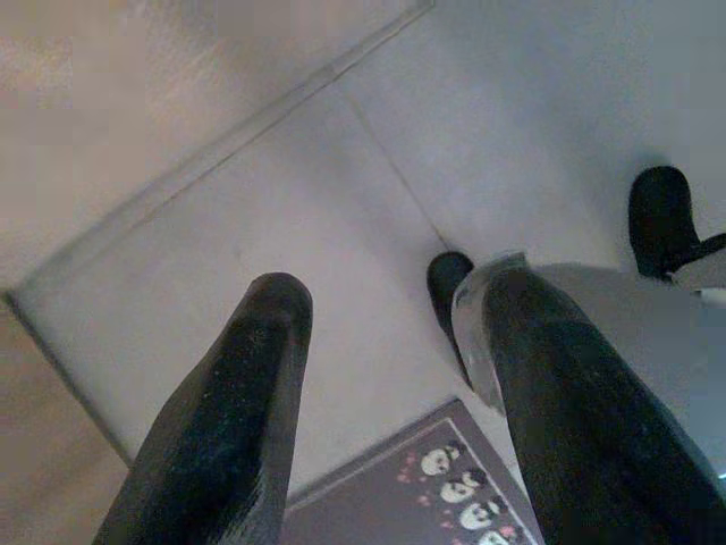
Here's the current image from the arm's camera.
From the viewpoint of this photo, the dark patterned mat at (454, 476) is 634 millimeters away.
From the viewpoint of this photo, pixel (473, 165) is 588 millimeters away.
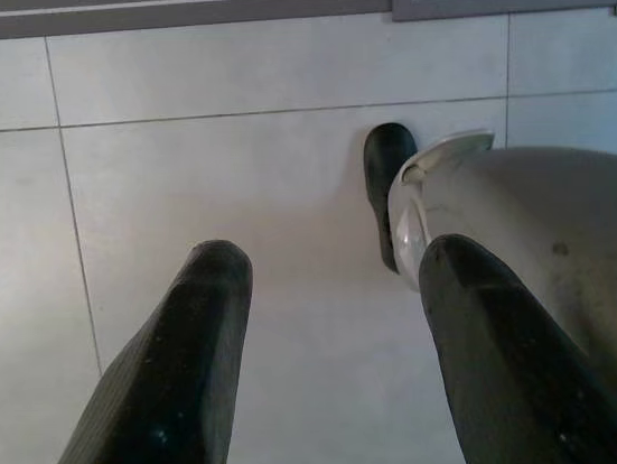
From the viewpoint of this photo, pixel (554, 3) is 541 millimeters away.
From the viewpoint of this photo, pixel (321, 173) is 584 millimeters away.
